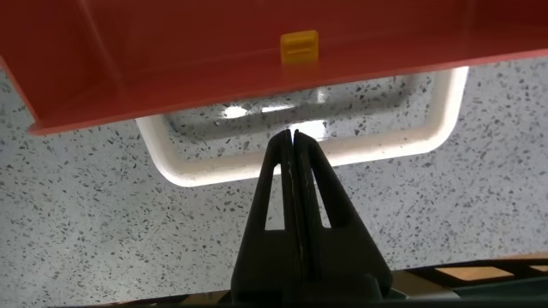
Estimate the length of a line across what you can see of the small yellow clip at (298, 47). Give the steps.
Real span ≈ 1.5 cm
Opposite edges: (280, 47), (318, 47)
Span in pixels = 318 − 280 = 38 px
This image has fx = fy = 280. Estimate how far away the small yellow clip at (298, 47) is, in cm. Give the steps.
Depth = focal length × real span / span in pixels = 280 × 1.5 / 38 = 11.1 cm
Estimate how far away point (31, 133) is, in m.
0.088
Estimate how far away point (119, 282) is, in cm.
22.7
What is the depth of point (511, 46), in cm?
9.1
